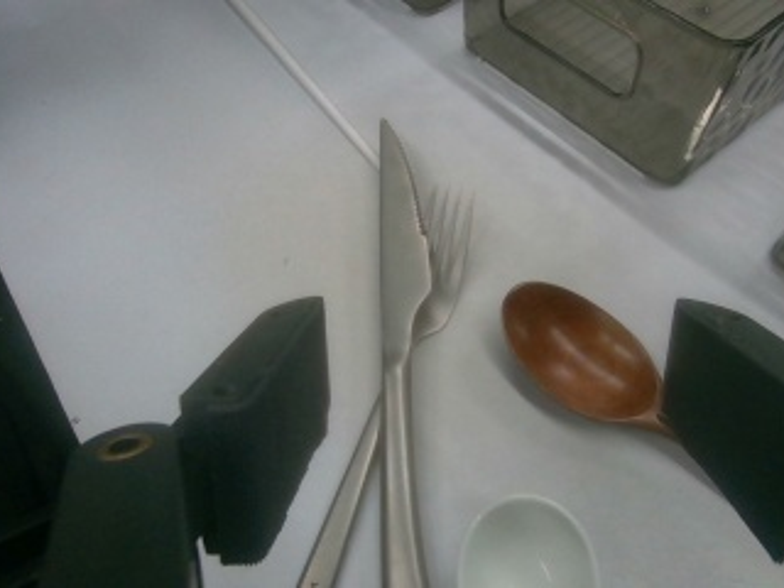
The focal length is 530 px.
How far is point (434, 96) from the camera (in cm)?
29.0
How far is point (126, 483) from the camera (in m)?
0.058
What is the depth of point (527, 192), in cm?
25.4
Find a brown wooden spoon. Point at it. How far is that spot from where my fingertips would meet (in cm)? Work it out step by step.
Where the fingertips would meet: at (489, 325), depth ≈ 11.2 cm
Brown wooden spoon: at (579, 356), depth ≈ 19.1 cm
Ahead = object depth − fingertip depth = 19.1 − 11.2 = 7.9 cm
Right of the fingertips ≈ 3.8 cm
Down from the fingertips ≈ 1.6 cm
Straight-line distance = √(ahead² + right² + down²) = √(7.9² + 3.8² + 1.6²) = 8.9 cm
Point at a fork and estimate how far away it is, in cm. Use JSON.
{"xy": [447, 241], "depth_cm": 23.9}
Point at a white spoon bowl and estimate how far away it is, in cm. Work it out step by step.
Location: (527, 545)
Opposite edges: (464, 541), (586, 541)
Apparent size = 586 − 464 = 122 px
Actual size ≈ 3.7 cm
Distance = focal length × actual size ÷ apparent size = 530 × 3.7 ÷ 122 = 16.1 cm
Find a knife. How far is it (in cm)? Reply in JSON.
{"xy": [403, 305], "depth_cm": 20.8}
